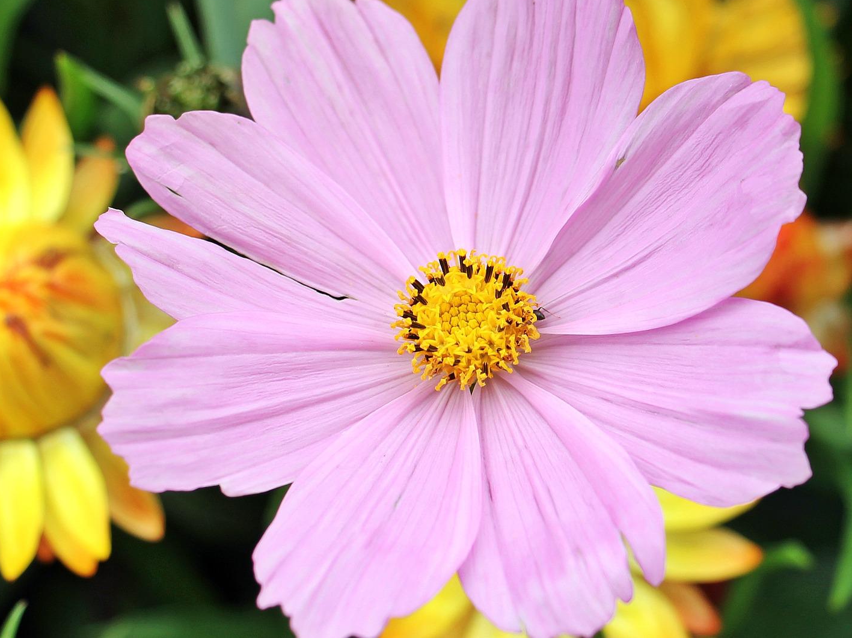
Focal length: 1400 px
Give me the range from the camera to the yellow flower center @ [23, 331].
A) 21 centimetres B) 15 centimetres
B
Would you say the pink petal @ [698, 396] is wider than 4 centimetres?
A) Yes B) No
B
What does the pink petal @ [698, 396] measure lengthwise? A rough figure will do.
3 centimetres
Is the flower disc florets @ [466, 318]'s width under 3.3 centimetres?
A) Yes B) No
A
